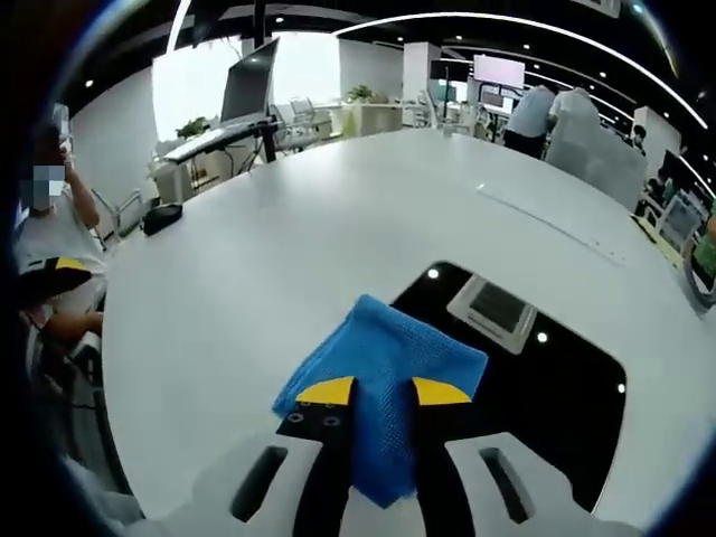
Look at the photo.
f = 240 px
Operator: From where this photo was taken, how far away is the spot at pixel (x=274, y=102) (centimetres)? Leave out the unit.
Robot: 338.1
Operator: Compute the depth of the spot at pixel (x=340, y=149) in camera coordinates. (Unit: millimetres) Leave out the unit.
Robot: 559
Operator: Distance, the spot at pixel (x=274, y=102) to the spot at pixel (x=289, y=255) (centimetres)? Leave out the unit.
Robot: 489.7
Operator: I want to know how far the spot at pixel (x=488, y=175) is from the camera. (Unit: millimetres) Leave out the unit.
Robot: 428
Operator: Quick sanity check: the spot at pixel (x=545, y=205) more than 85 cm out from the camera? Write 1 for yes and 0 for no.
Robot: 0
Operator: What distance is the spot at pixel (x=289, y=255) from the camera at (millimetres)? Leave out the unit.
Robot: 233
